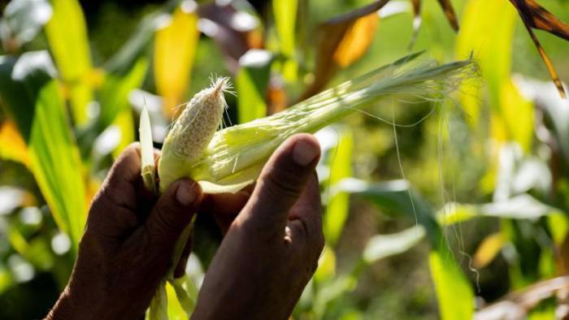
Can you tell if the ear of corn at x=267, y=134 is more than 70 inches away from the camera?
no
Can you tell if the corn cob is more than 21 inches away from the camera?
yes
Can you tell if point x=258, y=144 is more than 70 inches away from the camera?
no
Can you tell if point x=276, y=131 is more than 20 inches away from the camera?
yes
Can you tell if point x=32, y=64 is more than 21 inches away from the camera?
yes
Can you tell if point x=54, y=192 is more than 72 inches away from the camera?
no
